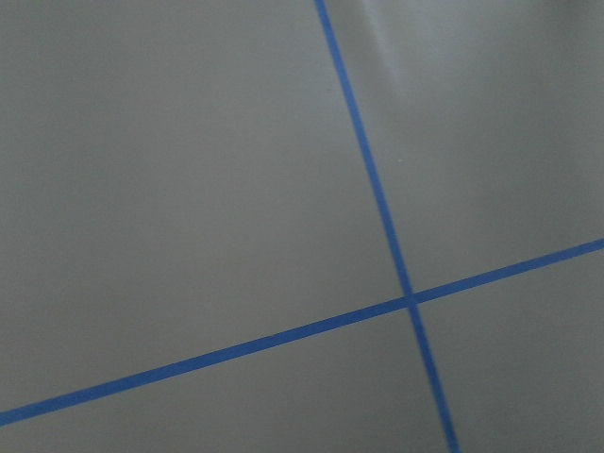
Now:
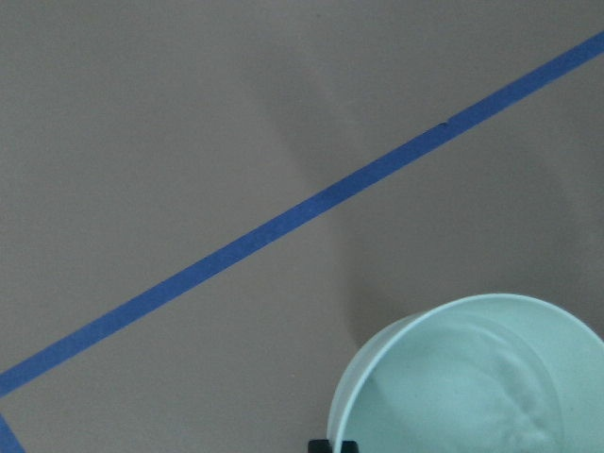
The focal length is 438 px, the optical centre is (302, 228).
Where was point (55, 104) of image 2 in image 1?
[10, 268]
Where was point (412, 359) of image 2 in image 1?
out of view
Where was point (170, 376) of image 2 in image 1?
out of view
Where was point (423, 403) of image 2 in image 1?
out of view
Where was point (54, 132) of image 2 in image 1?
[2, 284]
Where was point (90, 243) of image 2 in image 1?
out of view
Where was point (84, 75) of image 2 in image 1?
[35, 257]
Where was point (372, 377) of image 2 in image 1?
out of view
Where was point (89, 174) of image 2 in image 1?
[13, 315]
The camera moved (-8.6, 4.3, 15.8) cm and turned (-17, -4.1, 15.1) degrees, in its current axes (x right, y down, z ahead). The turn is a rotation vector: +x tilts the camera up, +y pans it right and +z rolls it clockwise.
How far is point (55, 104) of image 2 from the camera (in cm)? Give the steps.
Match in image 1: (10, 268)
Lens distortion: small
Without the rotation = (10, 268) rotated by (17, 4.1, -15.1) degrees = (58, 207)
Shift in y = 207 - 104 = 103 px
Pixels from centre = 207 - 228 = -21 px
Depth = (focal length × move down - pixels from centre × move ahead) / shift = (438 × 4.3 - (-21) × 15.8) / 103 = (1883.4 - (-331.8)) / 103 = 2215.2 / 103 = 21.5 cm
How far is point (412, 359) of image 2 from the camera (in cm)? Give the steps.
Match in image 1: out of view, so can't triangulate
Depth by eye ≈ 21.7 cm
